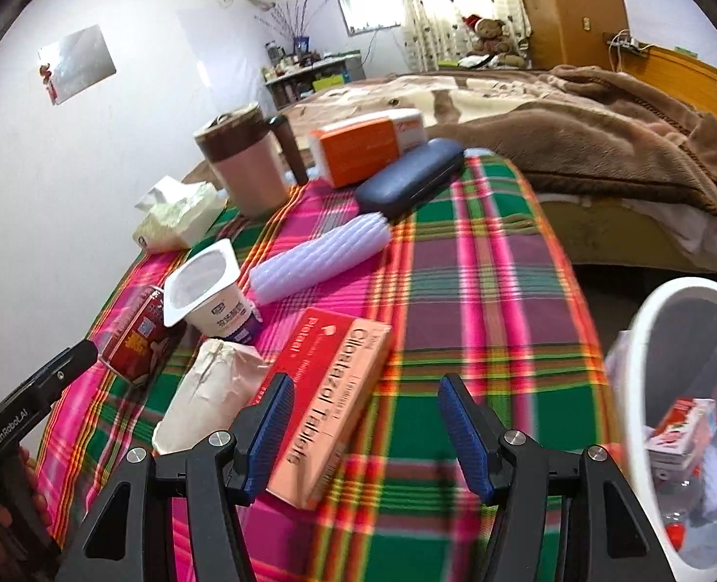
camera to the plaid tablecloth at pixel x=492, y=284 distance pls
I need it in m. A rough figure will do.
0.19 m

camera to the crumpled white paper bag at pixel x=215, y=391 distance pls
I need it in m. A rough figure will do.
0.15 m

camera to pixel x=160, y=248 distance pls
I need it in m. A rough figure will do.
0.36 m

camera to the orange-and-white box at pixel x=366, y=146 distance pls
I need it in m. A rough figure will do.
0.30 m

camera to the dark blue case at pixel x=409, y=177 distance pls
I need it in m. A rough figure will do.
0.27 m

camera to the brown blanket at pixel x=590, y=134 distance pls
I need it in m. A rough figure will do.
0.38 m

